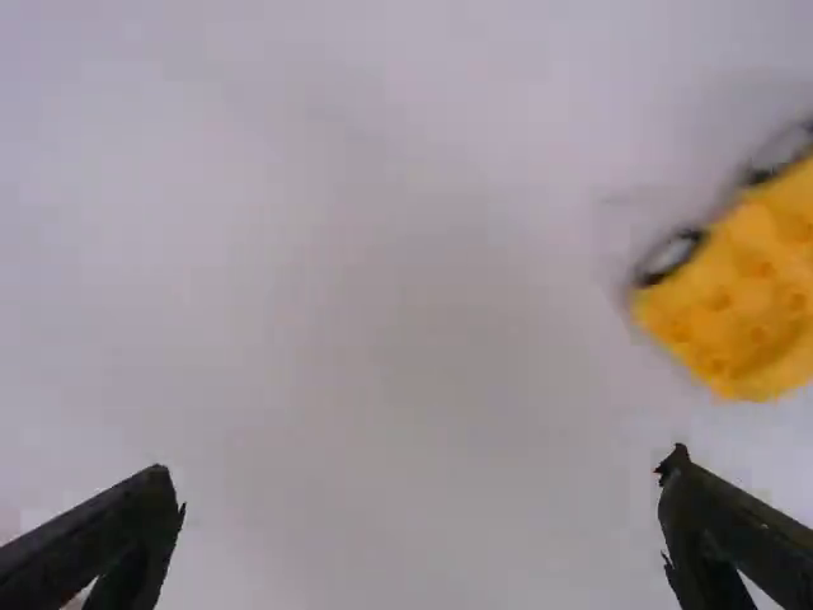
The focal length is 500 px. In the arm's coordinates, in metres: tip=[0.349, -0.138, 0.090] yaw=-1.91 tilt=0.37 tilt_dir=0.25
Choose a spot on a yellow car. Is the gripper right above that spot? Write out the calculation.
Yellow car: pixel (724, 291)
Going straight down, the gripper lands at: (478, 349)
Offset right in the picture ≈ 0.086 m
Offset up in the picture ≈ 0.027 m
Picture right, in the arm's axes = (cos(yaw), sin(yaw)) = (cos(-1.91), sin(-1.91)) = (-0.333, -0.943)
Picture up, in the arm's axes = (-sin(yaw), cos(yaw)) = (0.943, -0.333)
Move = offset right × picture right + offset up × picture up = 0.086 × (-0.333, -0.943) + 0.027 × (0.943, -0.333) = (-0.003, -0.090) m
New position = tip + move = (0.349, -0.138) + (-0.003, -0.090) = (0.346, -0.228) m
Distance to move = √((-0.003)² + (-0.090)²) = 0.090 m
Lined up (within 0.02 m)? 0.090 ≥ 0.02, so no
